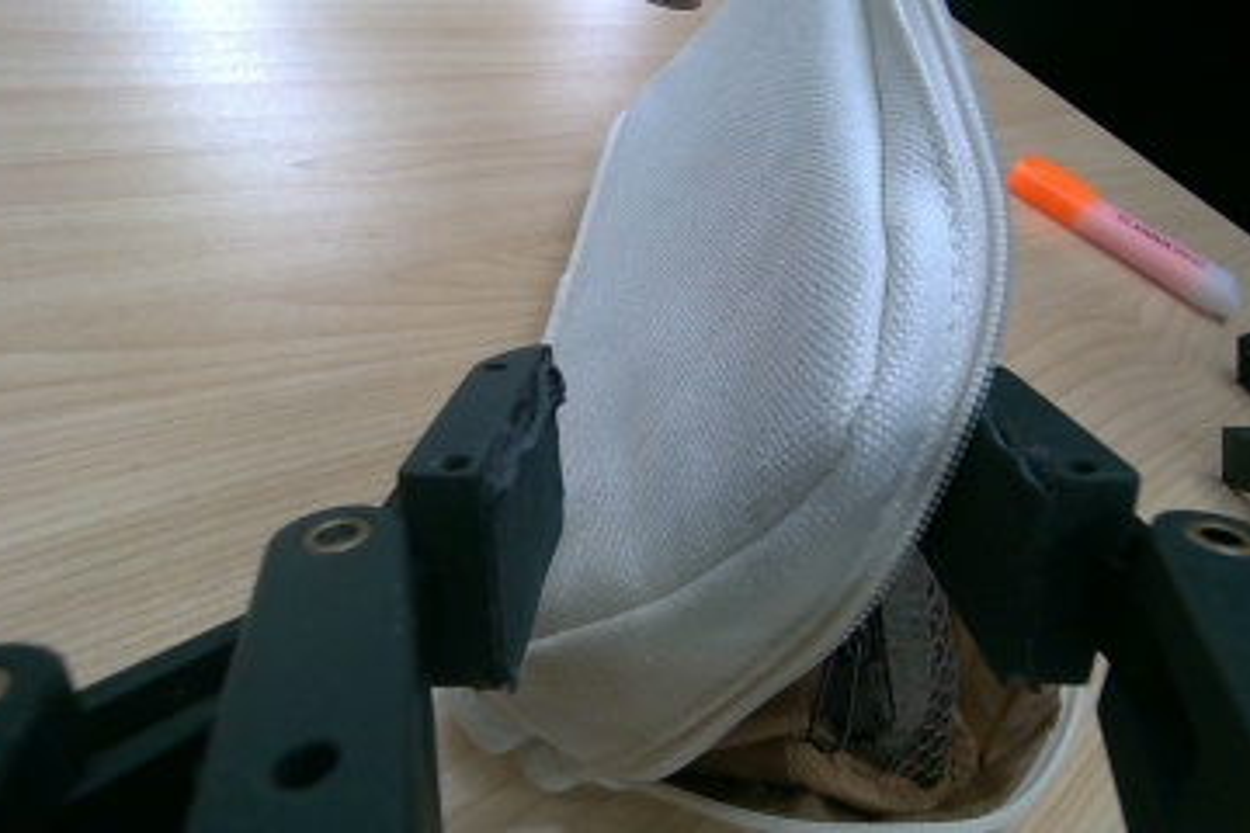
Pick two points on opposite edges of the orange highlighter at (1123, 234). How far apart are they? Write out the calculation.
Actual size ≈ 12.1 cm
Endpoints: (1018, 168), (1238, 306)
Size in the image = √((1238 - 1018)² + (306 - 168)²) = 260 px
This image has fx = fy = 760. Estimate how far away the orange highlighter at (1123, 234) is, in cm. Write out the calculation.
Depth = focal length · actual size / size in the image = 760 · 12.1 / 260 = 35.4 cm
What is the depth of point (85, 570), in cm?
14.2
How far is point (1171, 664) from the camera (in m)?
0.063
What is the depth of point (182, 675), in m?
0.066
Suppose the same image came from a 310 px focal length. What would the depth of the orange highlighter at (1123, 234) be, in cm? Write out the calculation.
Depth = focal length · actual size / size in the image = 310 · 12.1 / 260 = 14.4 cm
